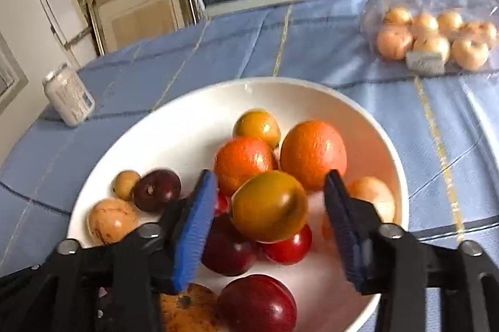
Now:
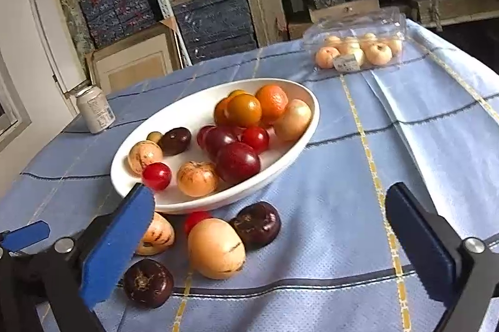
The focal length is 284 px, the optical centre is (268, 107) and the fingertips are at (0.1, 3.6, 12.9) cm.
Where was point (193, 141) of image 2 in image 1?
[184, 198]
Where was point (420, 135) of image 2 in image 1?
out of view
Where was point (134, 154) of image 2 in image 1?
[92, 225]
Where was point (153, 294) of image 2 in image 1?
out of view
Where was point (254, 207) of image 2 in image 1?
out of view
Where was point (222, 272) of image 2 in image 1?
out of view
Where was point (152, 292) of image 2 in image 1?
out of view
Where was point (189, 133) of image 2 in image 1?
[177, 182]
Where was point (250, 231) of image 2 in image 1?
out of view
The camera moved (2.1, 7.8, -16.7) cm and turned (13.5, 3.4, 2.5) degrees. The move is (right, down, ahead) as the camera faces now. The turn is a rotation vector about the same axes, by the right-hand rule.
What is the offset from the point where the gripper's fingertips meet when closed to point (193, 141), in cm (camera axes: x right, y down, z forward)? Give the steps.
Match in image 1: (184, 198)
Lens distortion: small
Without the rotation = (184, 198) rotated by (-13.5, -3.4, -2.5) degrees = (160, 287)
Parallax in y = 287 - 141 = 146 px
Pixels from centre = 287 - 107 = 180 px
Depth = (focal length * move down - pixels from centre * move ahead) / parallax = (284 * 7.8 - 180 * (-16.7)) / 146 = (2215.2 - (-3006)) / 146 = 5221.2 / 146 = 35.8 cm
Right of the camera: about -9.7 cm
Down from the camera: about 4.5 cm
From the fingertips = (right, down, depth) - fingertips = (-9.7, 4.5, 35.8) - (0.1, 3.6, 12.9) = (-9.8, 0.9, 22.9) cm
Would the fingertips close on that exact spot? no
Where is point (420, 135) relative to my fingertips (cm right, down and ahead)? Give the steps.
Match in image 1: out of view, so can't triangulate
Estimated depth: about 26.0 cm
Right of the camera: about 15.6 cm
Down from the camera: about 2.9 cm
From the fingertips = (right, down, depth) - fingertips = (15.6, 2.9, 26.0) - (0.1, 3.6, 12.9) = (15.5, -0.7, 13.1) cm
Would the fingertips close on that exact spot? no
